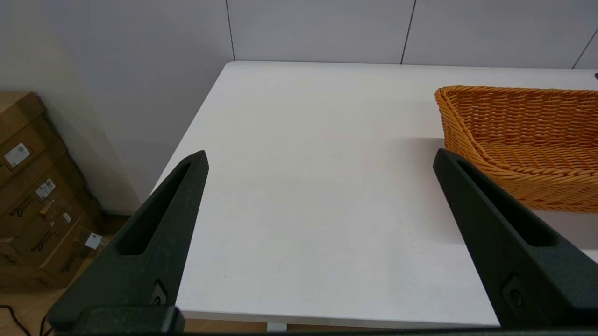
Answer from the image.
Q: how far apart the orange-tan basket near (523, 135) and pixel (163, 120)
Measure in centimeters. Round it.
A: 84cm.
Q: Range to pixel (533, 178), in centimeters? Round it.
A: 32cm.
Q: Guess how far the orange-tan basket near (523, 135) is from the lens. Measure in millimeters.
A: 481mm.
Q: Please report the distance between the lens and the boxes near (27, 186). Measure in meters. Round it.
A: 0.86m.
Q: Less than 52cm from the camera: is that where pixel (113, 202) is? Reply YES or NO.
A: NO.
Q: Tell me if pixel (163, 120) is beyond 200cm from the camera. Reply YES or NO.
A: NO.
